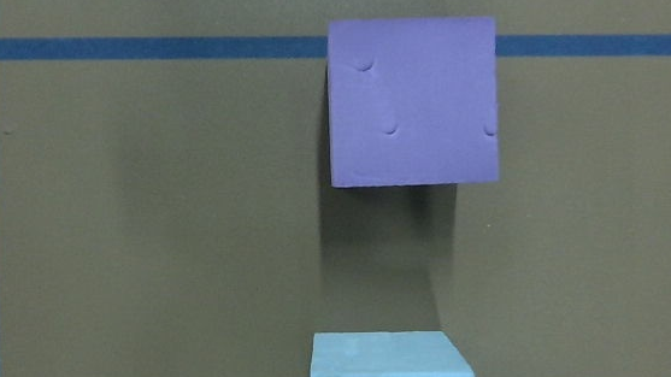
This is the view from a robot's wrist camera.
The purple block at (412, 82) is roughly 2.4 inches across.
